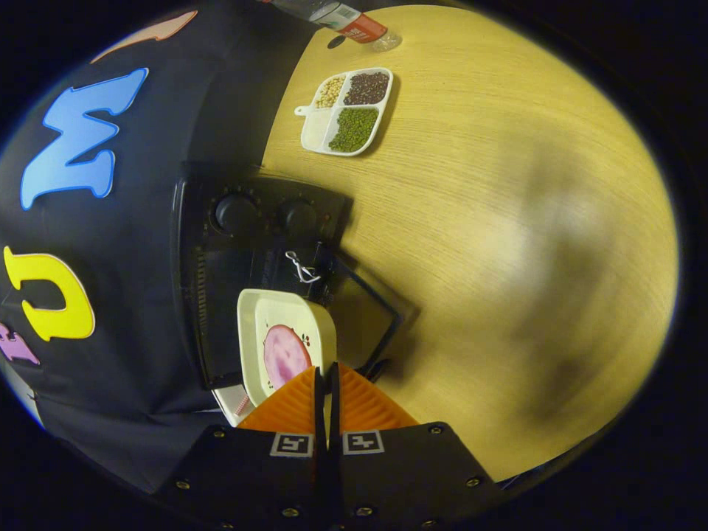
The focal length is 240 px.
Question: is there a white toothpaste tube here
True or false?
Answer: False

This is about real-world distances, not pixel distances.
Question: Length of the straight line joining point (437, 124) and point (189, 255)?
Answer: 27.7 cm

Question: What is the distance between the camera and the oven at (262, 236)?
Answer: 21.8 cm

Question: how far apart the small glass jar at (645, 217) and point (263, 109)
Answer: The camera can't see the small glass jar from here.

